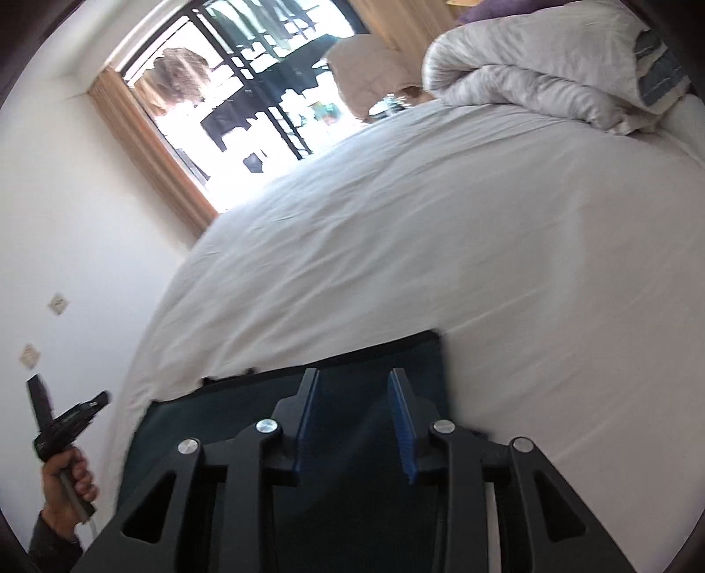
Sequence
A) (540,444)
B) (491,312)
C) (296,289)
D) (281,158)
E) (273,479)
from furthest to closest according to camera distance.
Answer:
(281,158) → (296,289) → (491,312) → (540,444) → (273,479)

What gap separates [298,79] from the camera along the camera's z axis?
1940mm

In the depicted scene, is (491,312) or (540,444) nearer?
(540,444)

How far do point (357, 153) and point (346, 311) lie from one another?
1.853ft

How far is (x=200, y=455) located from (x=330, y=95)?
2.992 metres

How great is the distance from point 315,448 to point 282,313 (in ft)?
0.567

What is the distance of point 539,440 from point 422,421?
98 millimetres

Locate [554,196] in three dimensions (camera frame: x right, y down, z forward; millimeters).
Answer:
(227, -122, 223)

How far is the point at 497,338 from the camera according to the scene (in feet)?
0.554

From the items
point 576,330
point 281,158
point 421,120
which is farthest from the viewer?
point 281,158

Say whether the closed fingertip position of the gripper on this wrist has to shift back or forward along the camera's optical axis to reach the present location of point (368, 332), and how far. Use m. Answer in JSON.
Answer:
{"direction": "forward", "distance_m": 0.100}

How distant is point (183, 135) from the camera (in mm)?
2083

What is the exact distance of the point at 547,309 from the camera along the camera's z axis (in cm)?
16.0

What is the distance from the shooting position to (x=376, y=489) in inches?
5.18

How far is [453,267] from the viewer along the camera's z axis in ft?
0.761

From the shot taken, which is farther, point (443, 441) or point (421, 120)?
point (421, 120)

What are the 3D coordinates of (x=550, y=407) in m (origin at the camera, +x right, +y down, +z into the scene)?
(0.118, 0.061, 0.122)

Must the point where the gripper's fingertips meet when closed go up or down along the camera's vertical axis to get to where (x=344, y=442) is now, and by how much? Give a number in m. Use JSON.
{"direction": "down", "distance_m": 0.055}

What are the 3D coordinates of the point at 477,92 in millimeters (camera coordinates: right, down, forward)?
(348, -595, 518)

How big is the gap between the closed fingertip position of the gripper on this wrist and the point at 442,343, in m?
0.087

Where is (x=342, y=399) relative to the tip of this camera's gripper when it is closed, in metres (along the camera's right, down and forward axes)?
(-0.008, 0.032, 0.060)

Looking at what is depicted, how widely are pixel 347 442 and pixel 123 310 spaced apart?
1.496 metres

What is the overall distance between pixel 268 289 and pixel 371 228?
161mm

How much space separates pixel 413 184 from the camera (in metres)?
0.372

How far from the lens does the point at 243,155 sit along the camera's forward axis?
2455 mm

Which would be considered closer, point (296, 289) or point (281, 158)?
point (296, 289)

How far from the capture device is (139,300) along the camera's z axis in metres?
1.174
